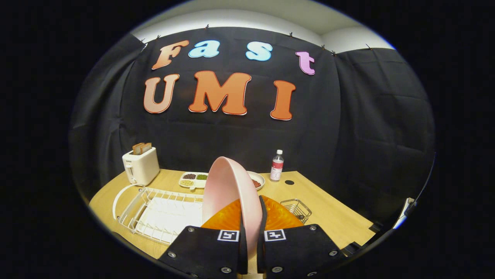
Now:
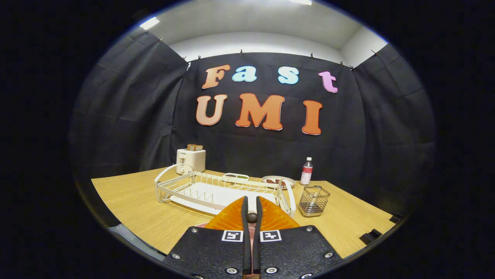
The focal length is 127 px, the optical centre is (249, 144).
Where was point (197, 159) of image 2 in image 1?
[147, 163]
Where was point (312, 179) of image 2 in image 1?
[282, 171]
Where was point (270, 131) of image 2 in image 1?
[231, 116]
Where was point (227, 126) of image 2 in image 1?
[178, 112]
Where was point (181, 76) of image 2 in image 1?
[134, 59]
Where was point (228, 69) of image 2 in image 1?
[186, 45]
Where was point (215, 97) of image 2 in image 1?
[166, 77]
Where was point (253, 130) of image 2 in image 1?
[210, 116]
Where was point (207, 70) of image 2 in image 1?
[162, 48]
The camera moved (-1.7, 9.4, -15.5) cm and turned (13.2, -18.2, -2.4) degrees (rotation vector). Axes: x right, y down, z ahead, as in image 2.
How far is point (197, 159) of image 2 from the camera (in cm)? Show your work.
Same point in image 1: (147, 163)
Lens distortion: too large to triangulate
Estimated depth ≈ 68.3 cm
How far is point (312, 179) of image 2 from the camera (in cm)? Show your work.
Same point in image 1: (282, 171)
Lens distortion: too large to triangulate
Estimated depth ≈ 81.3 cm
